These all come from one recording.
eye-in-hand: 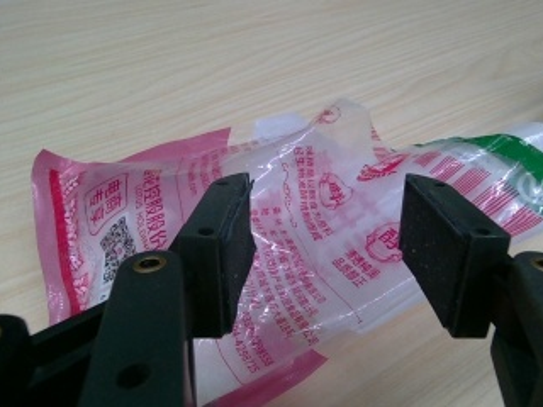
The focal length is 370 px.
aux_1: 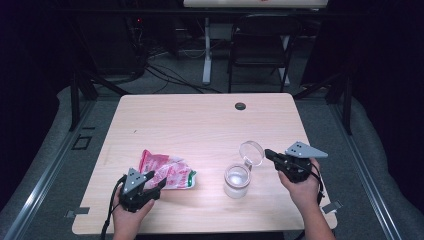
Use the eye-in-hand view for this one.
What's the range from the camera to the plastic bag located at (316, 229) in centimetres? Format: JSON {"value_cm": 14.5}
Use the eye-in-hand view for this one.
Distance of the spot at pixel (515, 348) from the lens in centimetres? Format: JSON {"value_cm": 6.5}
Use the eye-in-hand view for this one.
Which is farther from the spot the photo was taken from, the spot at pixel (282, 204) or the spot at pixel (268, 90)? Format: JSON {"value": "spot at pixel (268, 90)"}
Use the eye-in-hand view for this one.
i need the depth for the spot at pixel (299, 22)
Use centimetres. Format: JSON {"value_cm": 36.0}
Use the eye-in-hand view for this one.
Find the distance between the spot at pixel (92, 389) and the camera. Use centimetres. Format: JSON {"value_cm": 5.0}
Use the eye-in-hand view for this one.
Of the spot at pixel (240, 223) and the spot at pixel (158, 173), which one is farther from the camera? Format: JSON {"value": "spot at pixel (158, 173)"}
